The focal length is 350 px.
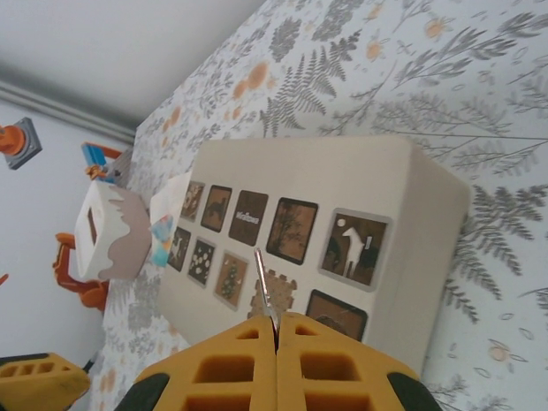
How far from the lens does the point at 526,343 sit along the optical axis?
0.616 ft

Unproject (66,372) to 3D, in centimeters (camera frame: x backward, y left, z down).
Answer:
(-25.1, 15.1, 12.2)

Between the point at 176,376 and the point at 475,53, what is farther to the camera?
the point at 475,53

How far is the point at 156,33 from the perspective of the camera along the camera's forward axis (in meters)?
0.628

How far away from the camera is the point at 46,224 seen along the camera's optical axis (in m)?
0.758

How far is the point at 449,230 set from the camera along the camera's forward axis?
213 mm

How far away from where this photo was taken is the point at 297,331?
8.3cm

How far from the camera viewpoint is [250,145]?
287mm

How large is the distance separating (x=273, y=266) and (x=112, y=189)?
542 mm

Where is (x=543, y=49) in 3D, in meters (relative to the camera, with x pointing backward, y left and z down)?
(-0.217, -0.169, -0.098)

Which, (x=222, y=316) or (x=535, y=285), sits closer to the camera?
(x=535, y=285)

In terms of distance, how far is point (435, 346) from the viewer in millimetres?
223

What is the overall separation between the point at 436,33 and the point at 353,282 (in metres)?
0.222

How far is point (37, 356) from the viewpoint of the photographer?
0.263 m

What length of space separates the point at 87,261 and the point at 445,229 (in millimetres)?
566

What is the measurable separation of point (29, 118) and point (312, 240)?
83.8 centimetres

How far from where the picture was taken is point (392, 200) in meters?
0.175

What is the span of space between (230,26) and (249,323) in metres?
0.626

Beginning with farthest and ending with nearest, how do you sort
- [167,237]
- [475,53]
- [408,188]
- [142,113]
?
[142,113]
[167,237]
[475,53]
[408,188]

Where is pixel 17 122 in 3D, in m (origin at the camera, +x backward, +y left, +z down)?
(-0.763, 0.566, -0.183)

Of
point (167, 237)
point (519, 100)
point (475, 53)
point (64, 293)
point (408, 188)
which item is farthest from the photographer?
point (64, 293)

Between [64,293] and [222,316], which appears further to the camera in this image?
[64,293]

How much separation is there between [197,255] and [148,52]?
20.84 inches
